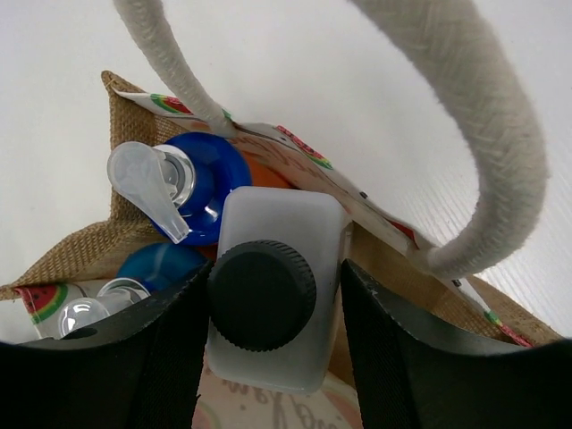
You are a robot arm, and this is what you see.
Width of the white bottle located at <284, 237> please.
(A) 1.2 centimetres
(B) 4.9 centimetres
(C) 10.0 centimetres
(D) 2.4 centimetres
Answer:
B
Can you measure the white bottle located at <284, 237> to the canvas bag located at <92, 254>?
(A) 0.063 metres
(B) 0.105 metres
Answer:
B
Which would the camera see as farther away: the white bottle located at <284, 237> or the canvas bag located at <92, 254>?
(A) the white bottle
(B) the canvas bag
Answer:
B
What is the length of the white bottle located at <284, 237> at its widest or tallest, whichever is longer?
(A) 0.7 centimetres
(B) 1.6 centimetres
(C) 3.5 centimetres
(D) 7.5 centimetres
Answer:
D
